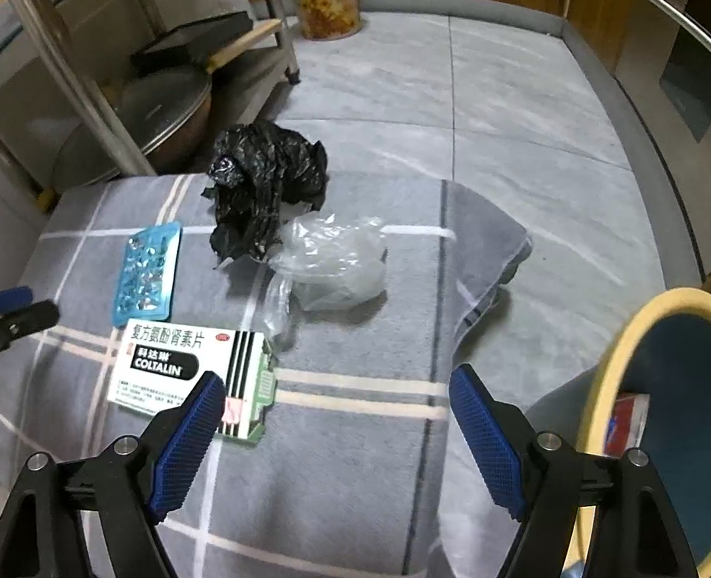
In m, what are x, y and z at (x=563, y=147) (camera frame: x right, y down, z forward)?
(0.459, -0.305, 0.608)

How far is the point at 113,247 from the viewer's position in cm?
29.3

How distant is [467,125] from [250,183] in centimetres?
60.5

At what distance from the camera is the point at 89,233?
30.7 centimetres

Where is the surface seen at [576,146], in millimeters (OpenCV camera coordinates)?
(503, -316, 610)

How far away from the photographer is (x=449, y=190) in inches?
10.86

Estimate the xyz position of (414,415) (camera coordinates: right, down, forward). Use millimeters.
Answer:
(37, 78, 202)

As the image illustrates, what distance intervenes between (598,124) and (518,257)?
0.665 m

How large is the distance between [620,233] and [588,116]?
386 mm

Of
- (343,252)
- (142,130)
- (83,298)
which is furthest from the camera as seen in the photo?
(142,130)

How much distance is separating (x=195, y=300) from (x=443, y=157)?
0.532m

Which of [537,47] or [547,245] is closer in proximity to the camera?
[547,245]

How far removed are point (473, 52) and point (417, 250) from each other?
929 mm

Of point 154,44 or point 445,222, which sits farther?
point 154,44

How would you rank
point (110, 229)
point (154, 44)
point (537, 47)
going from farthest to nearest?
point (537, 47) > point (154, 44) > point (110, 229)

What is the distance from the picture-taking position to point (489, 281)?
332mm

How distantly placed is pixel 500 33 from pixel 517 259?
41.86 inches

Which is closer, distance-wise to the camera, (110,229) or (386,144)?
(110,229)

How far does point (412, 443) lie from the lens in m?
0.195

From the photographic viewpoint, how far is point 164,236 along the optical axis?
0.282 meters

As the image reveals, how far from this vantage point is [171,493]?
0.064 meters

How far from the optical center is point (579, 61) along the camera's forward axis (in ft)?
2.518

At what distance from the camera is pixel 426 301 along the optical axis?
23.5 centimetres
